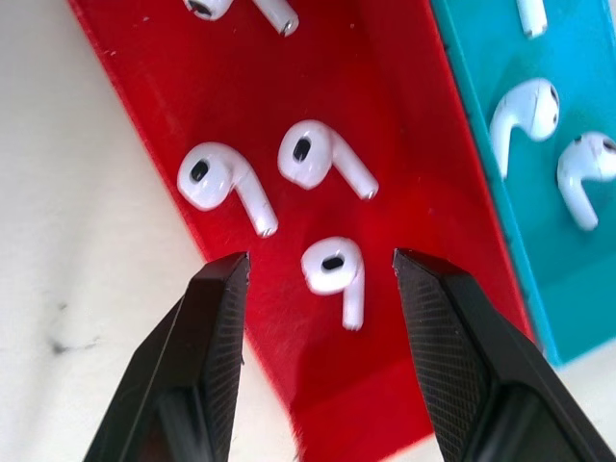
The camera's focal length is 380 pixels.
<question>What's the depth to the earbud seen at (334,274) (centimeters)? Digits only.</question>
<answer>12.3</answer>
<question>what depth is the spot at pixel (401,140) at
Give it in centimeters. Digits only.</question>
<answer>13.2</answer>
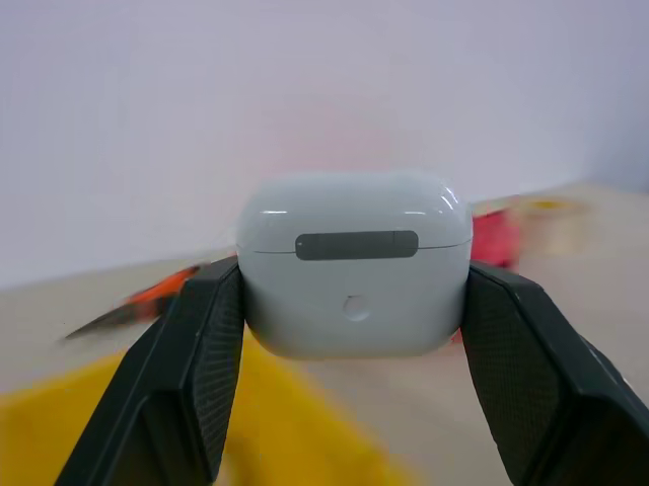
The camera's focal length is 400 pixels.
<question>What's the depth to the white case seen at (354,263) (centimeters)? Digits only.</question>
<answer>8.4</answer>
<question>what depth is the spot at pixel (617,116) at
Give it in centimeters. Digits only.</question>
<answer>82.4</answer>
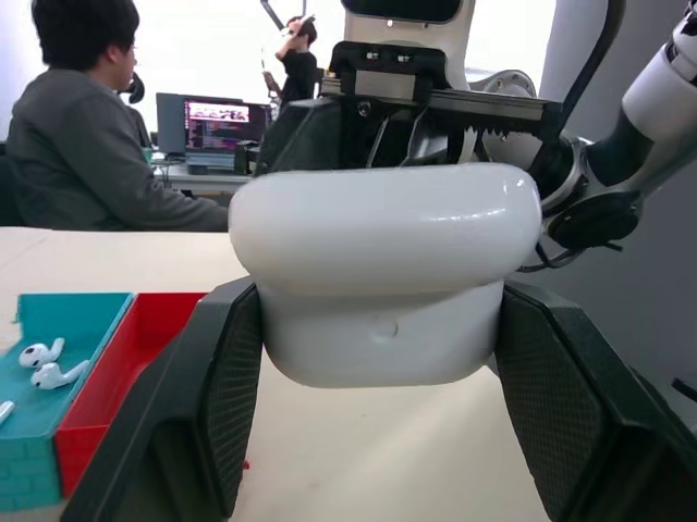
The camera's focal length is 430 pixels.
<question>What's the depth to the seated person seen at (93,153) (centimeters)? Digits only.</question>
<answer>89.4</answer>
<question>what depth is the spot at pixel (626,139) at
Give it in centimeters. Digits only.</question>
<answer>30.0</answer>
